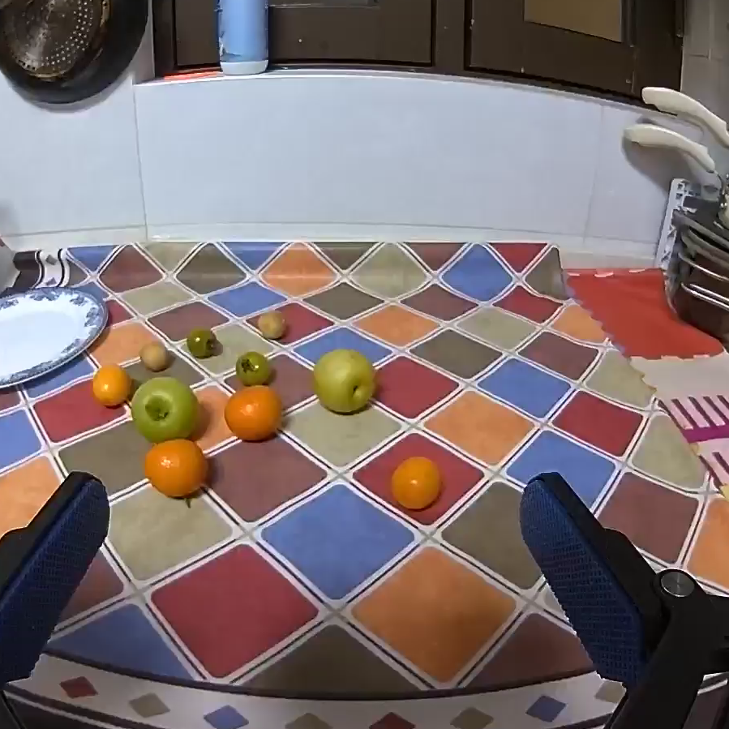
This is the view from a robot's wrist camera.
Check this for me: is the green apple at column 340, row 377 narrower than 30 millimetres? -> No
quick one: does the green apple at column 340, row 377 move right or left to get to the plate at column 21, row 336? -> left
Left or right: which way does the plate at column 21, row 336 travel to reach the small orange at column 255, row 406 in this shot? -> right
